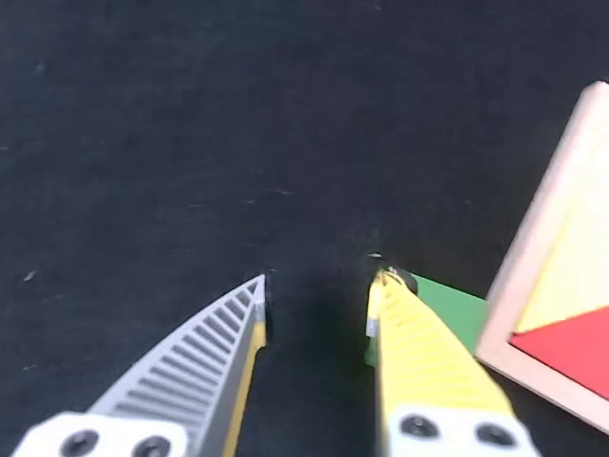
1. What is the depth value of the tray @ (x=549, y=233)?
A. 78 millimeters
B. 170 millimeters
B.
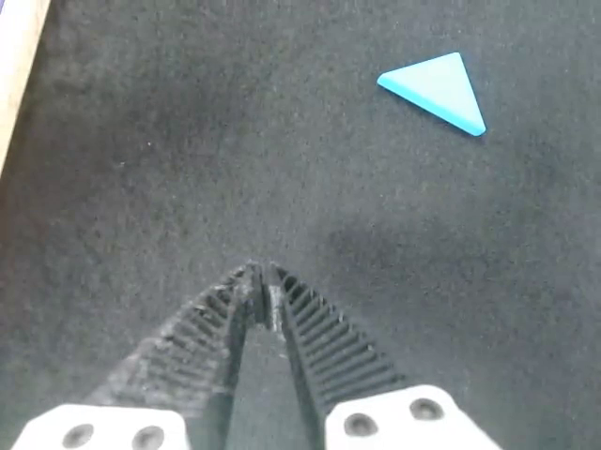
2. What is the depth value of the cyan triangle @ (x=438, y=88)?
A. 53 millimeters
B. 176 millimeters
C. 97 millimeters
B.
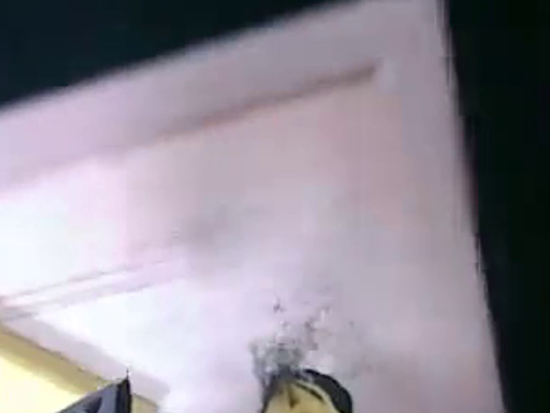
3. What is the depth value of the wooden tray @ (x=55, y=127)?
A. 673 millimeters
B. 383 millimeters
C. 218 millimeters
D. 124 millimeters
D.
